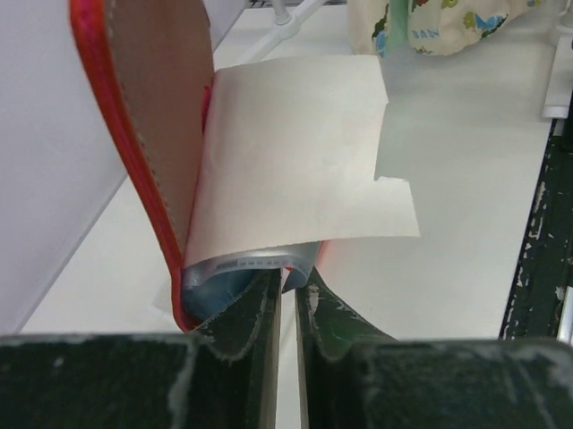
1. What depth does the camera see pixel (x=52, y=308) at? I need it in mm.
It's 676 millimeters away.
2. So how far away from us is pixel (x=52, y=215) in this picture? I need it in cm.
70.8 centimeters.
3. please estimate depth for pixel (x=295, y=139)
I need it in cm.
Its depth is about 12.4 centimeters.
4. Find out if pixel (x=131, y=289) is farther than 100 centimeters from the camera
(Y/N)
N
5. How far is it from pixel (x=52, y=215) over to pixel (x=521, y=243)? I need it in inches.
Looks like 29.7 inches.
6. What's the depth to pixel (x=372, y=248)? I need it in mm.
526 millimeters from the camera.
